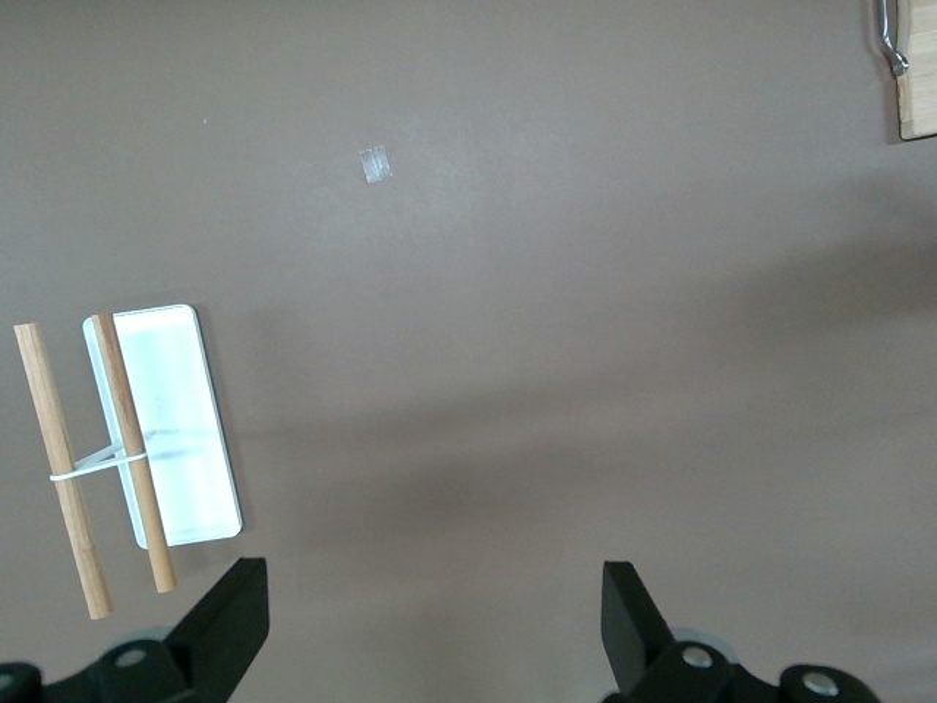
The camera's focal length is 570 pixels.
### Tell me the gap between the fingertips and the wooden stick at (34, 352).
Options: 86.1 cm | 41.2 cm | 180.2 cm | 377.0 cm
41.2 cm

